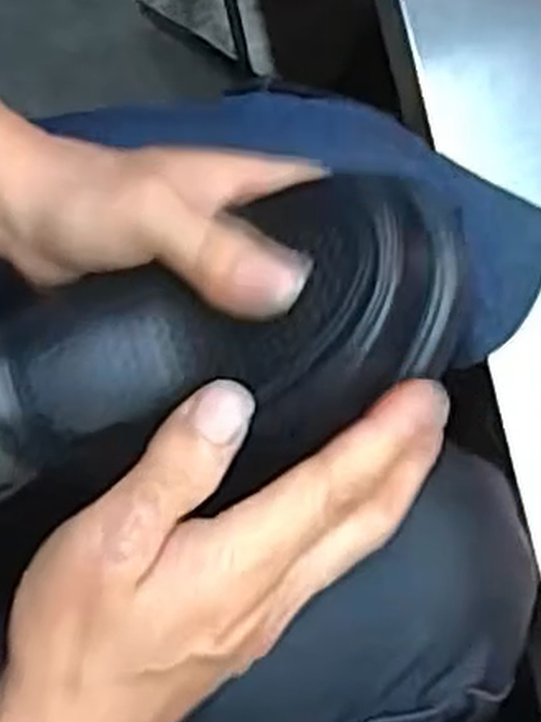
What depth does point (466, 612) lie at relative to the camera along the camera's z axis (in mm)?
480

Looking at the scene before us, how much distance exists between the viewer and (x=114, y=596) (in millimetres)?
301

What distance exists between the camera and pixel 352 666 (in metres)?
0.479

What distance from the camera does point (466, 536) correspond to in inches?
19.16

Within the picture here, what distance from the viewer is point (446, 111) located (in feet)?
1.845

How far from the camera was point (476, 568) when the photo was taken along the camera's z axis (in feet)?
1.586

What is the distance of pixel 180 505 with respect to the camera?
30.8 centimetres

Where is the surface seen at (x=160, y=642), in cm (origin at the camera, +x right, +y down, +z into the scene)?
(-3.2, 7.7, 30.2)

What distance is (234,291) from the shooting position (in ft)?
1.052

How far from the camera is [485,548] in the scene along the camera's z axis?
0.485m
